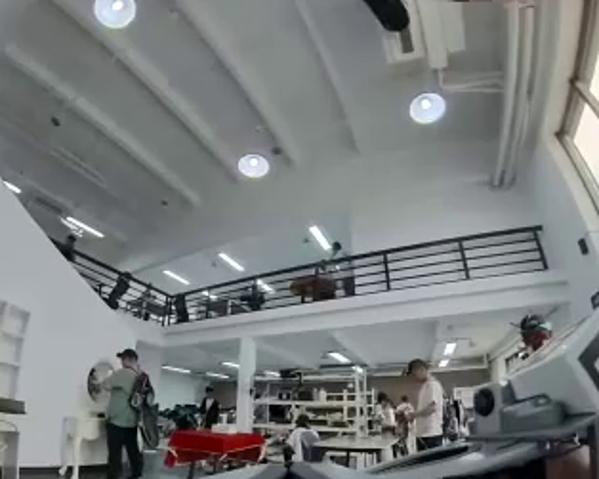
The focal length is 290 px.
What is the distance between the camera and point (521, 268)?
152.09 inches

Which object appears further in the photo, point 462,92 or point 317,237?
point 317,237

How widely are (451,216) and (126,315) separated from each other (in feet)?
19.641

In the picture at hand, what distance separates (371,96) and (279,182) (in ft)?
7.262

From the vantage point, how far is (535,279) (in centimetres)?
346.4

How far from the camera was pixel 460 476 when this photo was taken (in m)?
0.081

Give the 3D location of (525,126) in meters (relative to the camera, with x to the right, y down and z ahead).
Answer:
(3.079, -1.751, 3.549)

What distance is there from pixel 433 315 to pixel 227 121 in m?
4.412

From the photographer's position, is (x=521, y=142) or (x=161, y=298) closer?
(x=521, y=142)

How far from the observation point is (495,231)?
4151mm

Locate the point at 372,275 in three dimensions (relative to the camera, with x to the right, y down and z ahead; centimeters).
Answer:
(118.3, 54.9, 456.8)

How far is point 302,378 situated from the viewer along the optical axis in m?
4.310

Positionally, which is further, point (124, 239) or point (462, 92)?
point (124, 239)

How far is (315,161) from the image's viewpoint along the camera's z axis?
5524 millimetres

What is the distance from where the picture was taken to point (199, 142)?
5.002m

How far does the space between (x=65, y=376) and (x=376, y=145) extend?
564.7 centimetres

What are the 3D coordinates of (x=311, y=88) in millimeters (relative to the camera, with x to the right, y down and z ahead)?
(193, -2271, 4345)

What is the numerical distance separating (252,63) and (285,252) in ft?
11.171

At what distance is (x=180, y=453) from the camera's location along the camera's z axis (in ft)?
6.708

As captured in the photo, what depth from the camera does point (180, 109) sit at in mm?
4389

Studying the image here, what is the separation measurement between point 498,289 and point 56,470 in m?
6.053
